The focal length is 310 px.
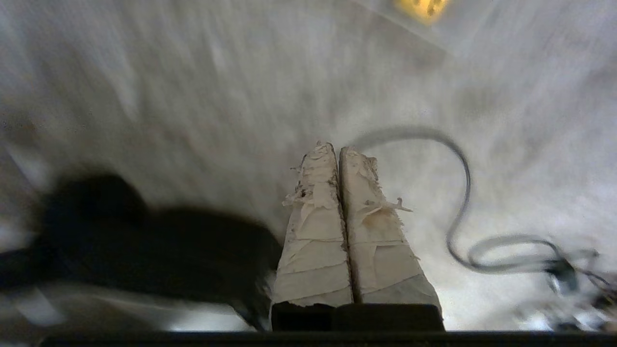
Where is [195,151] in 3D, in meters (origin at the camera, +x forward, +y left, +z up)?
(0.469, 0.169, 0.037)

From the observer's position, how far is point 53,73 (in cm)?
39.4

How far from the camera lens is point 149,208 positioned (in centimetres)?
52.2

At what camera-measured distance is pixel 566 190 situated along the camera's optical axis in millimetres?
573

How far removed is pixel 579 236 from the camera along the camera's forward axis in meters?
0.654

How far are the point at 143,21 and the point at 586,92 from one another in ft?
2.046

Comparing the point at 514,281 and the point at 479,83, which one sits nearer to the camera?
the point at 479,83

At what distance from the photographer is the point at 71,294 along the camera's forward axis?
264mm

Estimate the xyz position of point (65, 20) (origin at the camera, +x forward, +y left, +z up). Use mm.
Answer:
(361, 283, 182)

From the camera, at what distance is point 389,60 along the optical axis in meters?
0.409

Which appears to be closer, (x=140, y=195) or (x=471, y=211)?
(x=140, y=195)

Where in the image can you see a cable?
(467, 192)

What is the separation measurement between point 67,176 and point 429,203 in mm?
603

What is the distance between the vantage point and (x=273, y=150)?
47.5 centimetres

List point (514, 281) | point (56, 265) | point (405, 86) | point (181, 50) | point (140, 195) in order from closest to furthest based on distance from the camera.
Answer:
point (56, 265) → point (181, 50) → point (405, 86) → point (140, 195) → point (514, 281)

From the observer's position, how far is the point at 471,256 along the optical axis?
0.665 m

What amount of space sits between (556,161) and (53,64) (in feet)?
2.541

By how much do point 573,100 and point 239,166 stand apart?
523 mm
